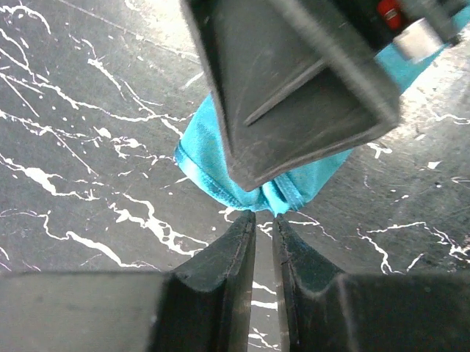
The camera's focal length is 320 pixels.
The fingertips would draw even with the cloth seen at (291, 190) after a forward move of 1.2 in.
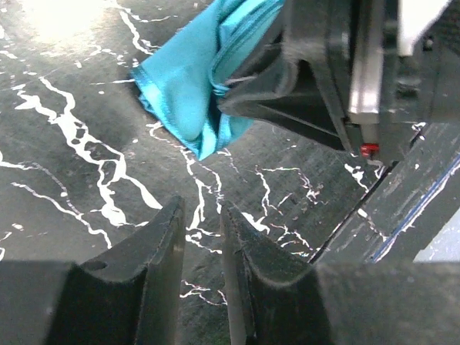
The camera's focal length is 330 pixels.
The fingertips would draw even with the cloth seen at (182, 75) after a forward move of 3.4 in.
